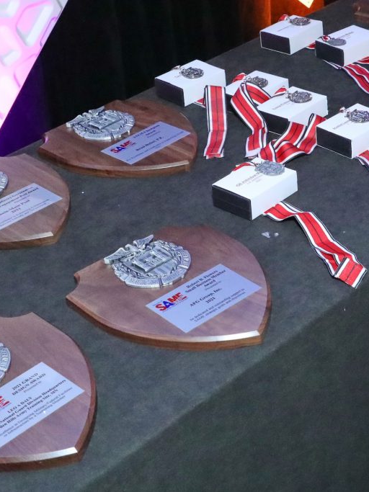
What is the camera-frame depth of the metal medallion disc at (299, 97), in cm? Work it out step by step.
Edges: (286, 96), (312, 96)
Physical size across the view ~ 4.8 cm
Size in pixels = 312 - 286 = 26 px
Focal length ~ 850 px
Distance = focal length * physical size / size in pixels = 850 * 4.8 / 26 = 156.9 cm
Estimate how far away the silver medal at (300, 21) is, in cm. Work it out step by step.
Edges: (289, 21), (310, 21)
Physical size across the view ~ 4.7 cm
Size in pixels = 310 - 289 = 21 px
Distance = focal length * physical size / size in pixels = 850 * 4.7 / 21 = 190.2 cm
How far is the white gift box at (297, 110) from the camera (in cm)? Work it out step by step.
Edges: (264, 120), (326, 96)
Physical size across the view ~ 12.1 cm
Size in pixels = sqrt((326 - 264)**2 + (120 - 96)**2) = 66 px
Distance = focal length * physical size / size in pixels = 850 * 12.1 / 66 = 155.8 cm
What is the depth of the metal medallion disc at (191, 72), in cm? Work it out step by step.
Edges: (180, 71), (203, 74)
Physical size across the view ~ 4.7 cm
Size in pixels = sqrt((203 - 180)**2 + (74 - 71)**2) = 23 px
Distance = focal length * physical size / size in pixels = 850 * 4.7 / 23 = 173.7 cm
